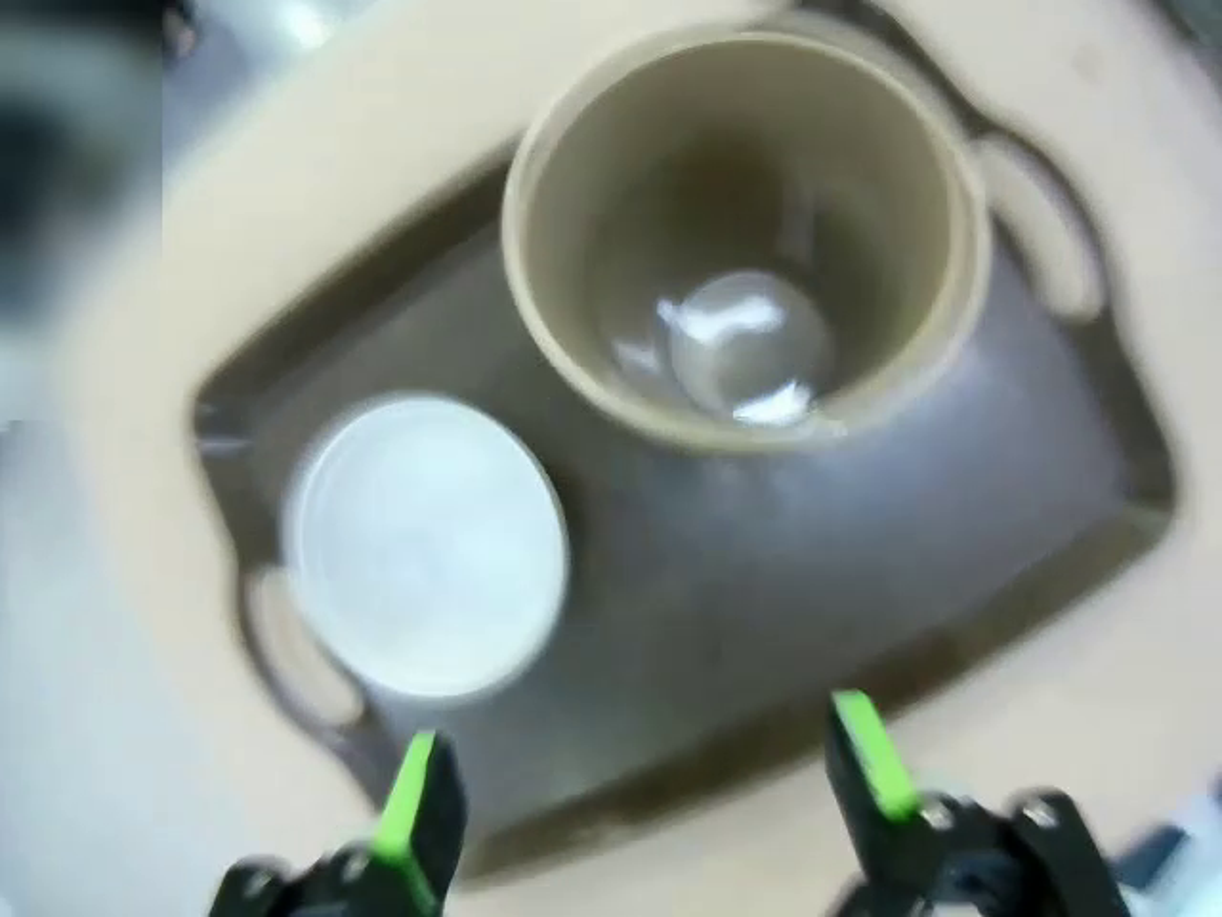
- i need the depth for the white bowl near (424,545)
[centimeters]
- The white bowl near (424,545) sits 28.7 cm from the camera.
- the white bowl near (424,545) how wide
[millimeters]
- The white bowl near (424,545) is roughly 130 mm across.
